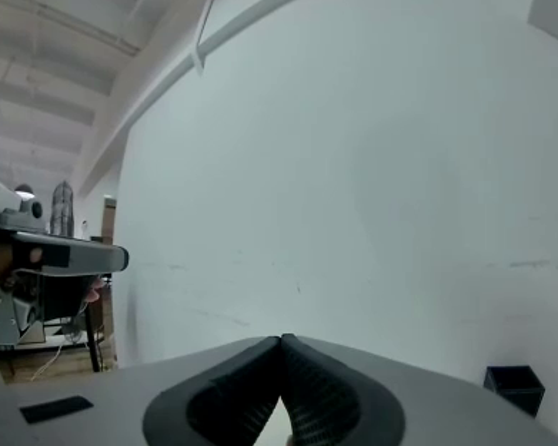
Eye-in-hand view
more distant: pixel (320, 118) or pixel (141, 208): Pixel (141, 208)
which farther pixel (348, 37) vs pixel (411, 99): Pixel (348, 37)
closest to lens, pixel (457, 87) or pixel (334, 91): Pixel (457, 87)
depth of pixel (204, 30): 96.0 centimetres
